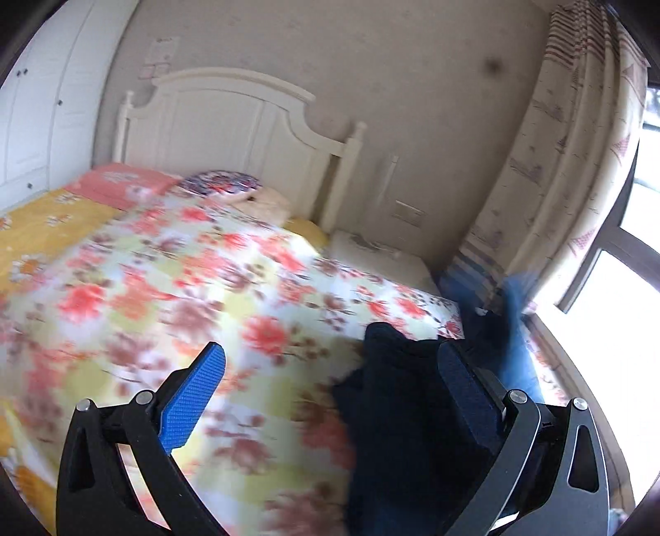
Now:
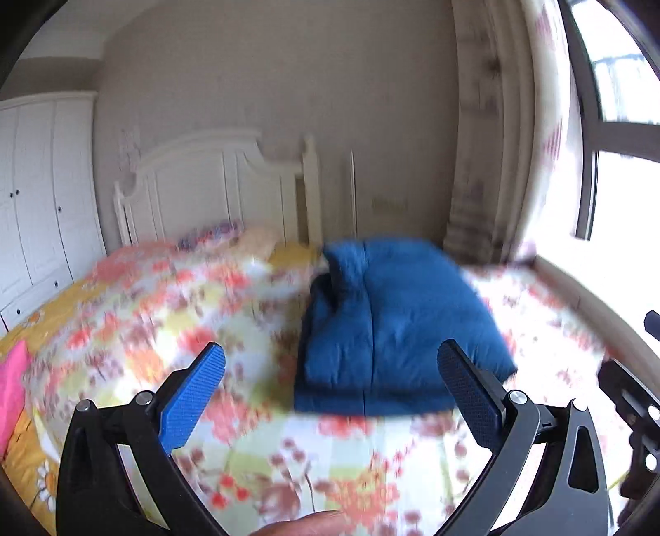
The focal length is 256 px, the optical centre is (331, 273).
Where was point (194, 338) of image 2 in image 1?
[261, 331]
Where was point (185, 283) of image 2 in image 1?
[236, 250]
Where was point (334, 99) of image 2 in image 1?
[397, 98]
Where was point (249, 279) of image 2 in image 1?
[299, 261]
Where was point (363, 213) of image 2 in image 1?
[380, 214]
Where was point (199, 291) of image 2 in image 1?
[256, 265]
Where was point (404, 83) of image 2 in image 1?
[466, 113]
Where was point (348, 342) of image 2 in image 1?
hidden
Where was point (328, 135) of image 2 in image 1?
[378, 128]
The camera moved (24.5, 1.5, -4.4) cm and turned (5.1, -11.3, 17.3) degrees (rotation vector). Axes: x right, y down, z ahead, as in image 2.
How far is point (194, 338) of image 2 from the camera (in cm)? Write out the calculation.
Same point in image 1: (261, 331)
Lens distortion: too large to triangulate
Estimated depth ≈ 39.7 cm
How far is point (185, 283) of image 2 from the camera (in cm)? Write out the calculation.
Same point in image 1: (236, 250)
Lens distortion: too large to triangulate
Estimated depth ≈ 50.3 cm
